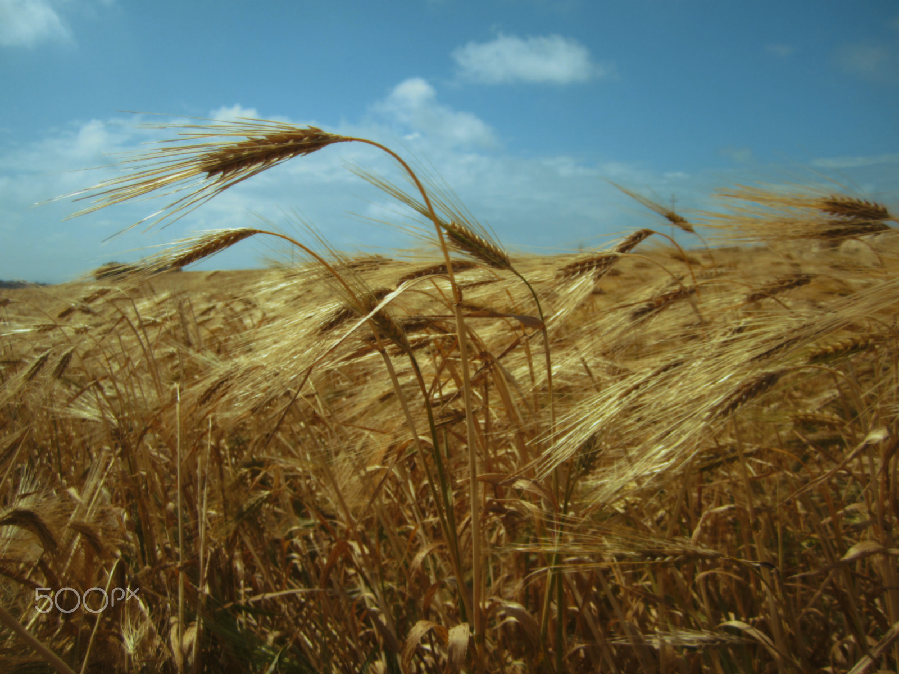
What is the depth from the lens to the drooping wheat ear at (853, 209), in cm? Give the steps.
Edges: (818, 204), (890, 215)
Actual size parallel to the image plane ~ 6.3 cm
Apparent size = sqrt((890 - 818)**2 + (215 - 204)**2) = 73 px
Focal length ~ 750 px
Distance = focal length * actual size / apparent size = 750 * 6.3 / 73 = 64.7 cm
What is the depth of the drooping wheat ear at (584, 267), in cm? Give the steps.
Edges: (555, 277), (619, 256)
Actual size parallel to the image plane ~ 5.6 cm
Apparent size = sqrt((619 - 555)**2 + (277 - 256)**2) = 67 px
Distance = focal length * actual size / apparent size = 750 * 5.6 / 67 = 62.7 cm
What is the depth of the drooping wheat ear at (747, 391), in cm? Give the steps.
Edges: (710, 414), (783, 370)
Actual size parallel to the image plane ~ 5.6 cm
Apparent size = sqrt((783 - 710)**2 + (414 - 370)**2) = 85 px
Distance = focal length * actual size / apparent size = 750 * 5.6 / 85 = 49.4 cm
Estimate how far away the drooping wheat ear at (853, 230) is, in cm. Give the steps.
Edges: (818, 232), (889, 227)
Actual size parallel to the image plane ~ 6.0 cm
Apparent size = sqrt((889 - 818)**2 + (232 - 227)**2) = 71 px
Distance = focal length * actual size / apparent size = 750 * 6.0 / 71 = 63.4 cm
